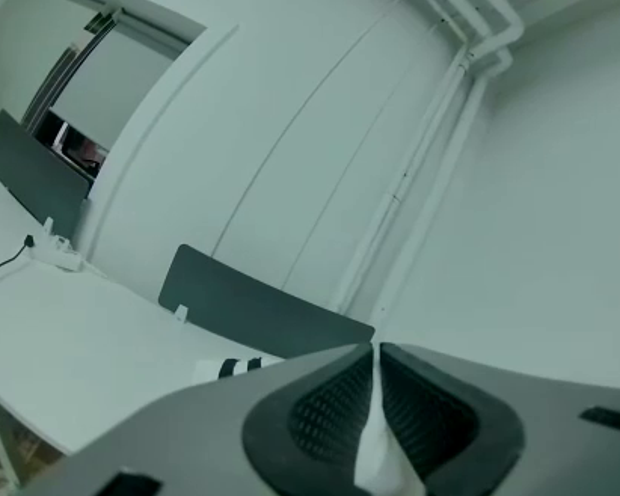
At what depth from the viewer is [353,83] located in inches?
35.02

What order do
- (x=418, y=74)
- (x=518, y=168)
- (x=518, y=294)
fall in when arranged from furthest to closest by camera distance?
(x=418, y=74) > (x=518, y=168) > (x=518, y=294)

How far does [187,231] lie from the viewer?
86.4 cm

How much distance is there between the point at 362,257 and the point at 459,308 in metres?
0.49

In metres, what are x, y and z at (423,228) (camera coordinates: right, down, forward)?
(0.516, -0.089, 0.954)

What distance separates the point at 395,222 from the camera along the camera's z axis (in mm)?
992

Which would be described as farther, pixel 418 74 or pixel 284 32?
pixel 418 74

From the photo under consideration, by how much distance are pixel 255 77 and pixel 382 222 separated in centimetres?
81.3

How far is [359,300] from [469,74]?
1582mm

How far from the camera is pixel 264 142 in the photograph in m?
0.87

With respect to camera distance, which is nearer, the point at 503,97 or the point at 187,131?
the point at 187,131

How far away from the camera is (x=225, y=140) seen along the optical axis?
2.775 ft

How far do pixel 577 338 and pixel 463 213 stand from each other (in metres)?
0.83

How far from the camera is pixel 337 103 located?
2.927 feet

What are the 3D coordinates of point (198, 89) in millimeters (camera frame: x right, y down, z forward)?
(-481, -610, 798)

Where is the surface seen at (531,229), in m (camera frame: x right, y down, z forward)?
(0.868, -0.062, 0.625)

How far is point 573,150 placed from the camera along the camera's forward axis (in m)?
0.49

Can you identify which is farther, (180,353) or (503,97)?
(503,97)

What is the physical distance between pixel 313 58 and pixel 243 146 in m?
0.52

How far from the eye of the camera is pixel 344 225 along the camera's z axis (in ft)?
3.15

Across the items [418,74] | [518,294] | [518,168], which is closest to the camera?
[518,294]

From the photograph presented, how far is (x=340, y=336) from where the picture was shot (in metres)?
0.88

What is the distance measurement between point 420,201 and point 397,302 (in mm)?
515
